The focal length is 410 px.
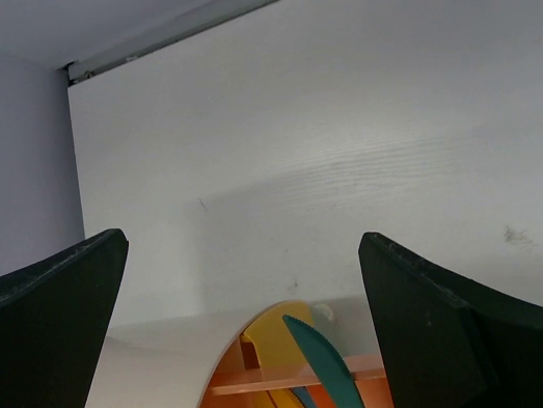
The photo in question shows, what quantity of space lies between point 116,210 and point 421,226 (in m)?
0.356

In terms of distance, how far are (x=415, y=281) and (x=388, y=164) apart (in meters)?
0.274

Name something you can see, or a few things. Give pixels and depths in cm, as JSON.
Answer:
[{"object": "orange drawer", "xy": [276, 383], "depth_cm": 19.2}, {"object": "teal utensil", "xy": [329, 384], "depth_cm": 18.2}]

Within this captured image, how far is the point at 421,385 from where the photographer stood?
0.100 m

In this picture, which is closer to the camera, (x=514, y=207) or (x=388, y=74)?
(x=514, y=207)

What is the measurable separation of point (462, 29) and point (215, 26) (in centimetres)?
24.8

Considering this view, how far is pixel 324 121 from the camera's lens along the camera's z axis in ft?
1.268

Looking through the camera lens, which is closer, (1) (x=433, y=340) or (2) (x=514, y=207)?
(1) (x=433, y=340)

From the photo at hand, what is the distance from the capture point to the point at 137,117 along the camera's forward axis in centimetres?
48.7

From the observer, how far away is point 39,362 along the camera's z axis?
9.0cm

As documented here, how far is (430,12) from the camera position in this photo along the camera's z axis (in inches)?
13.58

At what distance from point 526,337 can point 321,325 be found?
33.8cm

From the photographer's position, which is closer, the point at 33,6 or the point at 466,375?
the point at 466,375

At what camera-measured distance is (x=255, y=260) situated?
1.380 ft

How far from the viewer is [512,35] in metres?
0.320

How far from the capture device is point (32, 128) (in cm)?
53.0

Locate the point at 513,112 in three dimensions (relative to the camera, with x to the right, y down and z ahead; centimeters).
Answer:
(19.0, -7.2, 32.1)

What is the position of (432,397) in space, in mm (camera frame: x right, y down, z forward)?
(37, 44, 94)
